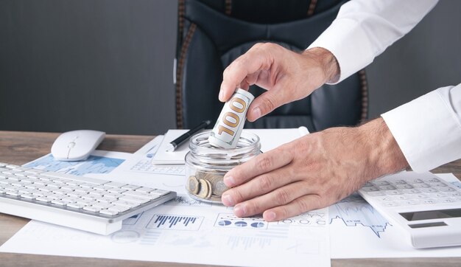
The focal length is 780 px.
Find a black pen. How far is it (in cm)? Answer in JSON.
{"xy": [186, 136], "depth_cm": 124.6}
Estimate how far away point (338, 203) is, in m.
1.00
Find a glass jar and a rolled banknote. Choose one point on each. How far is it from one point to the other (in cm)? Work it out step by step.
Glass jar: at (215, 164), depth ≈ 99.5 cm
Rolled banknote: at (231, 120), depth ≈ 98.7 cm
Gap across the image ≈ 6.0 cm
Depth gap = 99.5 - 98.7 = 0.8 cm
Total distance = sqrt(gap across the image^2 + depth gap^2) = sqrt(6.0^2 + 0.8^2) = 6.1 cm
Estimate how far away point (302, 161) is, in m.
1.00
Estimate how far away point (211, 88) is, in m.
1.50
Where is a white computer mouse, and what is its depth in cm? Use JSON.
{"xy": [76, 144], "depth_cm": 123.0}
